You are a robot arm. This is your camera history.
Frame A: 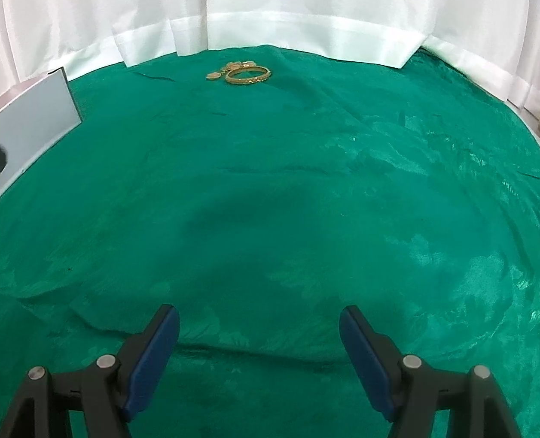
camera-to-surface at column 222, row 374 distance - 11.0 cm
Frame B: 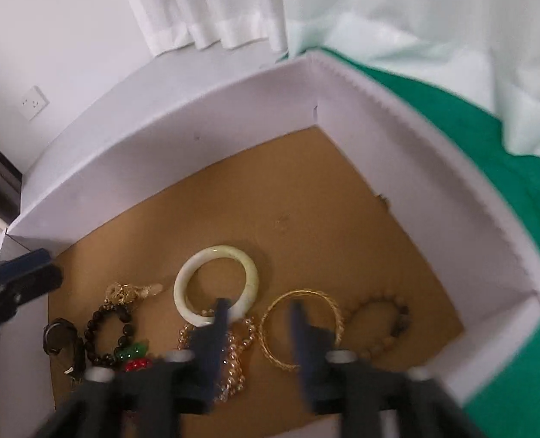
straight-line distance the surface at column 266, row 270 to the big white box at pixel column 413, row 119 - 17.6 cm
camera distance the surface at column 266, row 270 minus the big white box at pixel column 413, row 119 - 6.9 cm
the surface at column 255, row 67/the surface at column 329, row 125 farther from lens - The surface at column 255, row 67
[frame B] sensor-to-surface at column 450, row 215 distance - 15.3 cm
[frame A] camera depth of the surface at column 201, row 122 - 26.3 cm
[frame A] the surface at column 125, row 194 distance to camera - 19.2 cm
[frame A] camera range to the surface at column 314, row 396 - 10.3 cm
